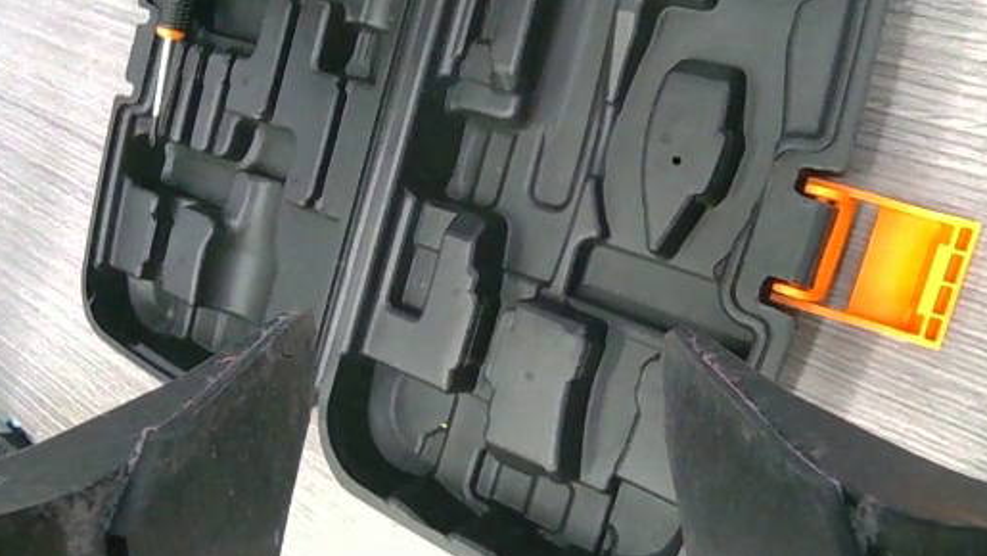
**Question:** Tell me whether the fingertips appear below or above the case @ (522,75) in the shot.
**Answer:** below

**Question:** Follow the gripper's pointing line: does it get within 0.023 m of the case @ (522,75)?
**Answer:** no

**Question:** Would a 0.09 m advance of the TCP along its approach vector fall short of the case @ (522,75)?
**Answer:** yes

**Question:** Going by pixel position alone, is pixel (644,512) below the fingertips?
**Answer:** yes

